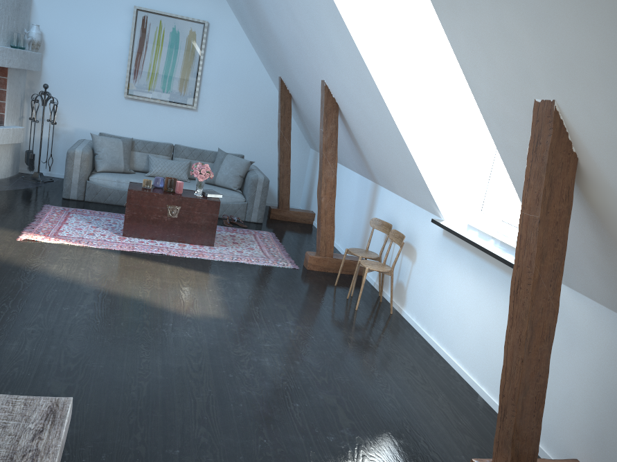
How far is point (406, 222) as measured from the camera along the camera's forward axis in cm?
553

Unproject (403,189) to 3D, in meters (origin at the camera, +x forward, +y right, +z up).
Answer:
(5.47, 0.85, 0.37)

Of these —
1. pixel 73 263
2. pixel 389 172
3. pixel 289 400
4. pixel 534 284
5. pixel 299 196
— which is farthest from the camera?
pixel 299 196

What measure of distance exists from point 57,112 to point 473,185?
231 inches

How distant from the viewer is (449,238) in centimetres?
474

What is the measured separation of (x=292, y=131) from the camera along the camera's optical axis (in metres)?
9.01

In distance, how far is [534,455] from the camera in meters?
2.86

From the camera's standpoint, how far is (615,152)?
2254mm

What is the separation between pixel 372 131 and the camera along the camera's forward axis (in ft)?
17.3

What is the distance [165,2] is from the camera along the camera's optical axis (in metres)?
8.18

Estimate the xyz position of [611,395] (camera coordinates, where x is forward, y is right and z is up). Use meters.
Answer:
(2.97, 1.48, -0.80)

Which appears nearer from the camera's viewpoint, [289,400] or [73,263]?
[289,400]

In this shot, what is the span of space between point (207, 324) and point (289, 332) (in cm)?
60

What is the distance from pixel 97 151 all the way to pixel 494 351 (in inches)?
217

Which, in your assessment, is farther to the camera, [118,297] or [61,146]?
[61,146]

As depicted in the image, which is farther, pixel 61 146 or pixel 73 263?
pixel 61 146

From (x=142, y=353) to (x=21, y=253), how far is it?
2.03m

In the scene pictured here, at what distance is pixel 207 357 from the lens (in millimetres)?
3871

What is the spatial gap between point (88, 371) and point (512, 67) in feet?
8.84

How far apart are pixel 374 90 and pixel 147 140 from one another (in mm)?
4352

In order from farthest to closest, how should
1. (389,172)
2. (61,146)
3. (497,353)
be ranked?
(61,146)
(389,172)
(497,353)

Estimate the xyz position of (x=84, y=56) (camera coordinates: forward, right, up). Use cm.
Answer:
(812, -294, 230)

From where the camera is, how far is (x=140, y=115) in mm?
8464
